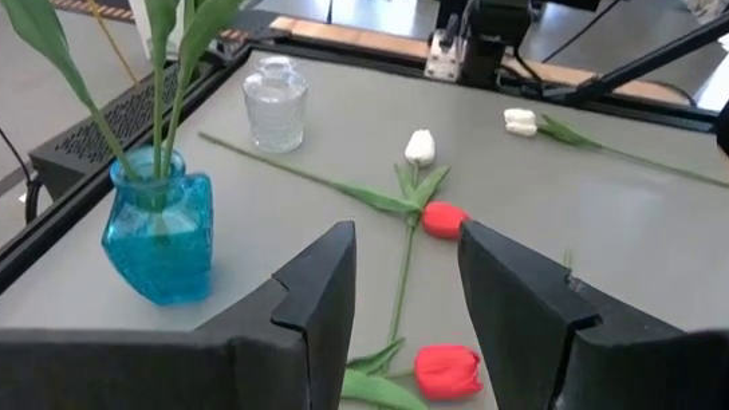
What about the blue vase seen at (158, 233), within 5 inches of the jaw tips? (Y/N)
N.
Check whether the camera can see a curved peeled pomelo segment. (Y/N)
N.
